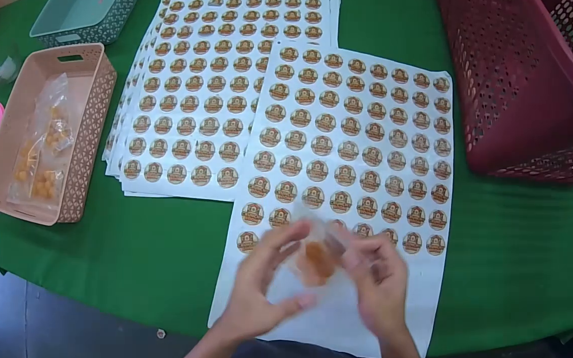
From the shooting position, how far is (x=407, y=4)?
0.535m

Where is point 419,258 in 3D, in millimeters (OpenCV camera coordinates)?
(194, 116, 411)

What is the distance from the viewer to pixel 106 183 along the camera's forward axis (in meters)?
0.441

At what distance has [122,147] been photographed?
17.87 inches

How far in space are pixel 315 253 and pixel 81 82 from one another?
1.699 ft

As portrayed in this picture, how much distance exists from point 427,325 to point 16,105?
82.5cm

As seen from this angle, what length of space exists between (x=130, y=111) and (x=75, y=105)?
0.125 metres

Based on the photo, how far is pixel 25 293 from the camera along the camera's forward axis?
3.598 ft

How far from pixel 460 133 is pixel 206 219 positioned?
0.424 metres

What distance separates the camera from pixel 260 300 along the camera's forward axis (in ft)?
0.863

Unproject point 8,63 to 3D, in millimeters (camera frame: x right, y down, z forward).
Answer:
(-673, -278, 482)

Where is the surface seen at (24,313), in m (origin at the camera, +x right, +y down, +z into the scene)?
(-1.346, 0.727, 1.061)

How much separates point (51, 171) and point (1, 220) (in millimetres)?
187

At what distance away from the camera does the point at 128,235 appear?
42.3cm

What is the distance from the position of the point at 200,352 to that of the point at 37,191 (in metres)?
0.418

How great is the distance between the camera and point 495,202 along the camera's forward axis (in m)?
0.411

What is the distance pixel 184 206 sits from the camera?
0.435m

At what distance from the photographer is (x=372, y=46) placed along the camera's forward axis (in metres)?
0.503
